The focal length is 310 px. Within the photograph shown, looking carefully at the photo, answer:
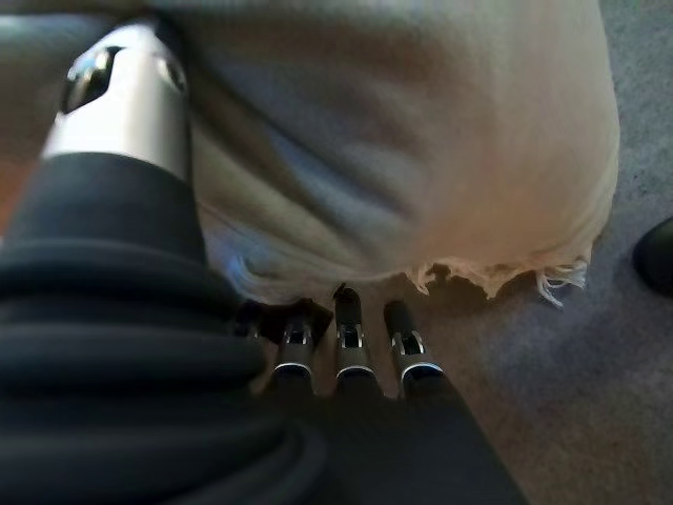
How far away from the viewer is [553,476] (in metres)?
0.285

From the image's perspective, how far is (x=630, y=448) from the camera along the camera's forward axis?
10.24 inches

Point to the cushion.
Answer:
(400, 138)

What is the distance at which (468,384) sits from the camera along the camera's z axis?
12.97 inches

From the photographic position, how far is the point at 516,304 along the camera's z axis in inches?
12.39

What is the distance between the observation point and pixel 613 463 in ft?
0.868
